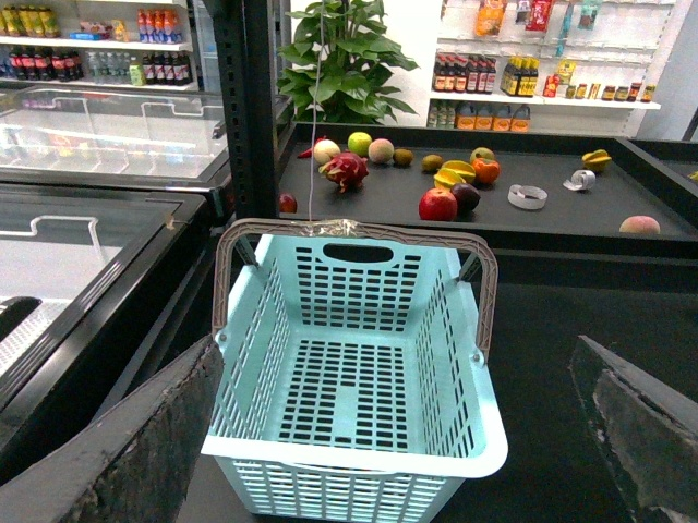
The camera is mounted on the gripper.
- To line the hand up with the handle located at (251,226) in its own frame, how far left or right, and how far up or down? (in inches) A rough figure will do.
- Shift 4 inches left and 5 inches down.
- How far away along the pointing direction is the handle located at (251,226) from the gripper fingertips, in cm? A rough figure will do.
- 32 centimetres or so.
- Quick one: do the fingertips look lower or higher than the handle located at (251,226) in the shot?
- The fingertips are lower in the shot.
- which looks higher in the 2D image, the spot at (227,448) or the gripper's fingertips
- The gripper's fingertips are higher in the 2D image.
